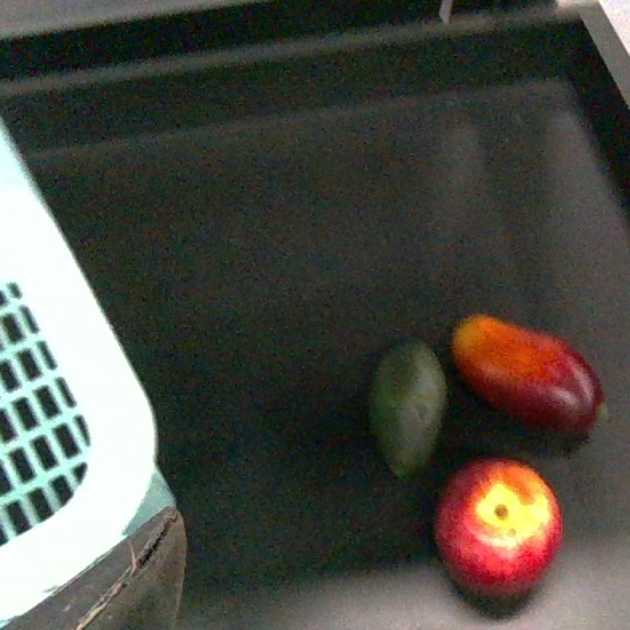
Width-wise, the dark green mango located at (406, 404) comes in at two inches.
The true length of the dark green mango located at (406, 404), not its pixel size, is four inches.
The length of the long red-orange mango located at (529, 371) is about four inches.
